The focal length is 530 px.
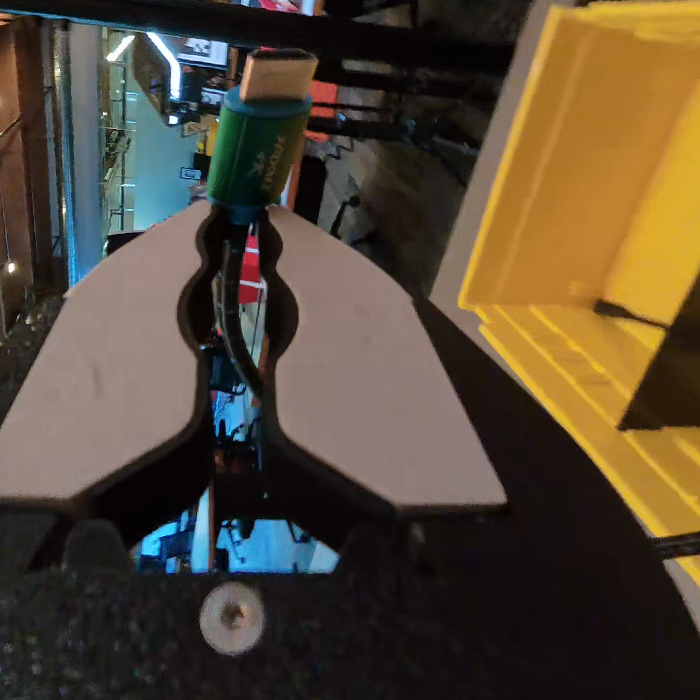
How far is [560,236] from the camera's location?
0.414 metres

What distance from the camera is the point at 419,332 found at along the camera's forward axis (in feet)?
0.303

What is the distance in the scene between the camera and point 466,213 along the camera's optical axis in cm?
63.6

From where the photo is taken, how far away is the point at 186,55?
2067 millimetres

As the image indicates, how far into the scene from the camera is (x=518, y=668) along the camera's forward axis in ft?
0.183

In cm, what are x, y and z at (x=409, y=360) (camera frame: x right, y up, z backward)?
(0.8, 0.0, -8.8)

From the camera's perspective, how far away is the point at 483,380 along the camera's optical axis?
8.7 cm

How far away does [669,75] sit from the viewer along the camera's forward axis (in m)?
0.358

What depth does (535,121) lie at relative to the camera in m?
0.362

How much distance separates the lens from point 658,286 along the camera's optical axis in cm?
40.4

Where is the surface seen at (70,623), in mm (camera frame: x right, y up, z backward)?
(-26, -24, -49)
